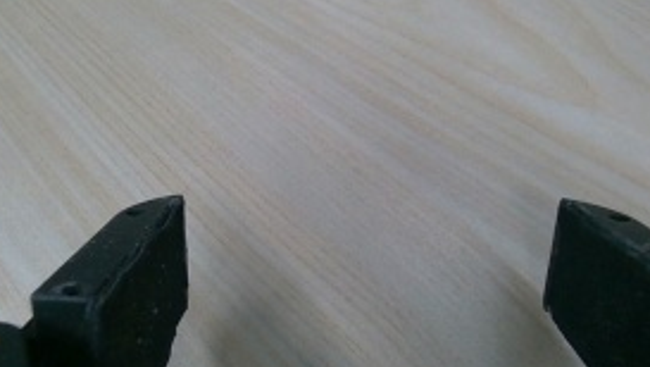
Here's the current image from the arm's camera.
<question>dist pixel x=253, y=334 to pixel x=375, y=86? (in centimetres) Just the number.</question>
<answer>7.2</answer>
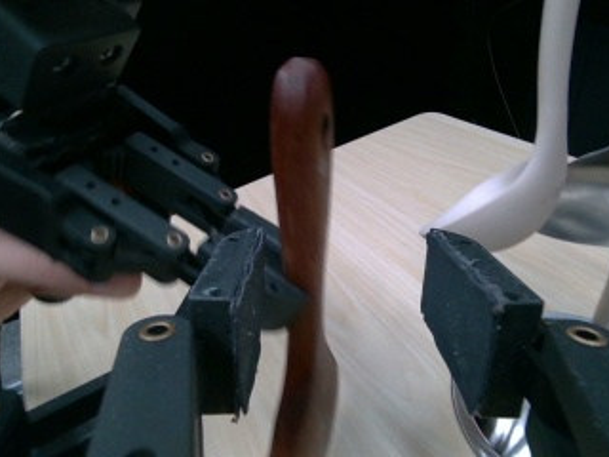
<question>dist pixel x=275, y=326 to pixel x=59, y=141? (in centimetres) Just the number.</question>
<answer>9.7</answer>
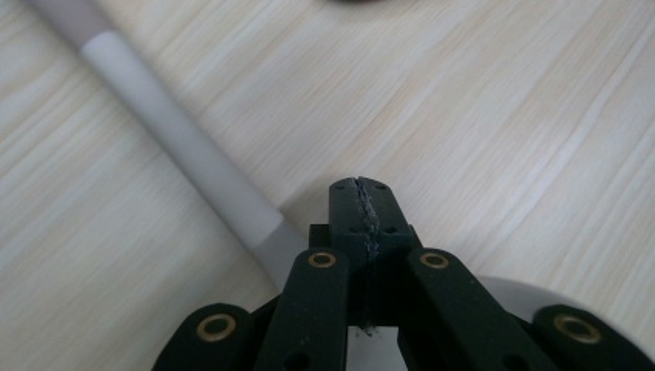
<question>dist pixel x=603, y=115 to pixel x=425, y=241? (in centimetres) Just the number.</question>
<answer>9.2</answer>
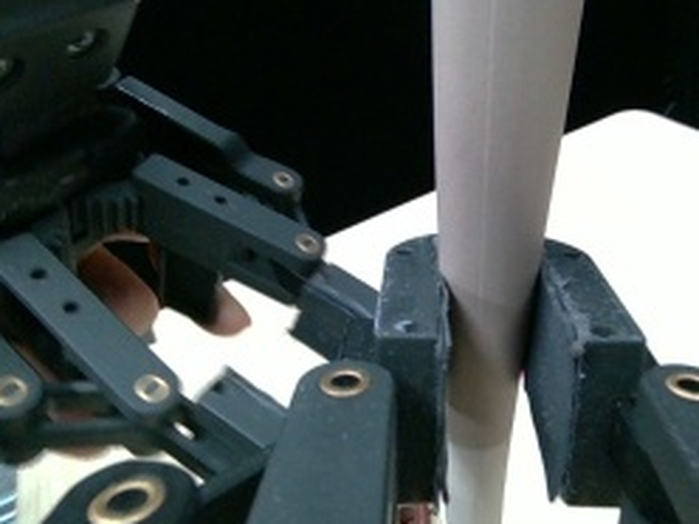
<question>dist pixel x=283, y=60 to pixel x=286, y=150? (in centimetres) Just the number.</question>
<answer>15.5</answer>
